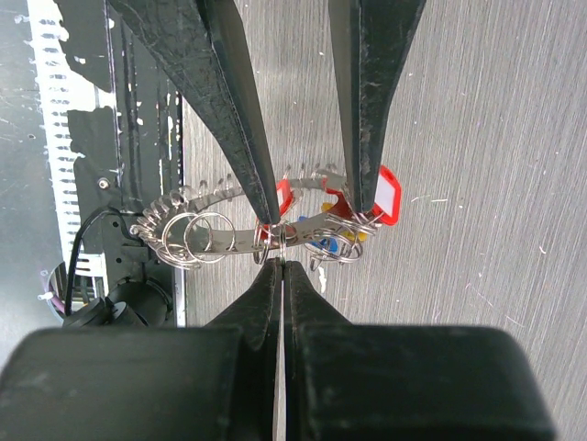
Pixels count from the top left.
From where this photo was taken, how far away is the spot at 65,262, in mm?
387mm
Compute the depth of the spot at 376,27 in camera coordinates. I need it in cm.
7.6cm
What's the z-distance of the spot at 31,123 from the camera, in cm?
34.1cm
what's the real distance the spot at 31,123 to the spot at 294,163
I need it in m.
0.255m
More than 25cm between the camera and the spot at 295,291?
No
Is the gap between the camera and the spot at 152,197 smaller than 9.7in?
No
